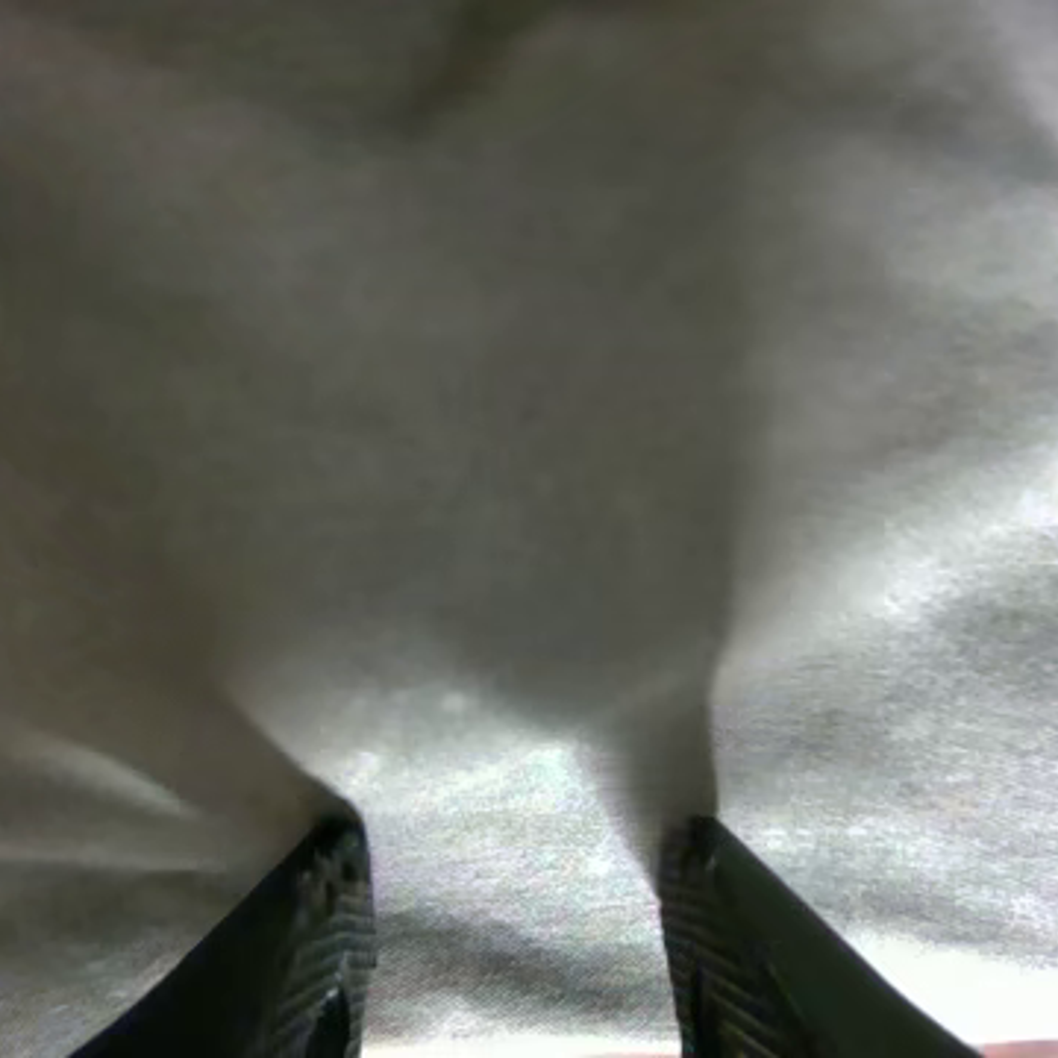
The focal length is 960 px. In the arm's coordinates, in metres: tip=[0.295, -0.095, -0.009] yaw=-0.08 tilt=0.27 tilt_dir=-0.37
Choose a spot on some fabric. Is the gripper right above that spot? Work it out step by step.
Fabric: pixel (545, 424)
Spot straight below the gripper: (506, 863)
Error right in the picture ≈ 0.003 m
Error up in the picture ≈ 0.047 m
Picture right, in the arm's axes = (cos(yaw), sin(yaw)) = (cos(-0.08), sin(-0.08)) = (0.997, -0.080)
Picture up, in the arm's axes = (-sin(yaw), cos(yaw)) = (0.080, 0.997)
Move = error right · picture right + error up · picture up = 0.003 · (0.997, -0.080) + 0.047 · (0.080, 0.997) = (0.007, 0.047) m
New position = tip + move = (0.295, -0.095) + (0.007, 0.047) = (0.302, -0.048) m
Length of the move = √(0.007² + 0.047²) = 0.048 m
Lined up (within 0.02 m)? 0.048 ≥ 0.02, so no
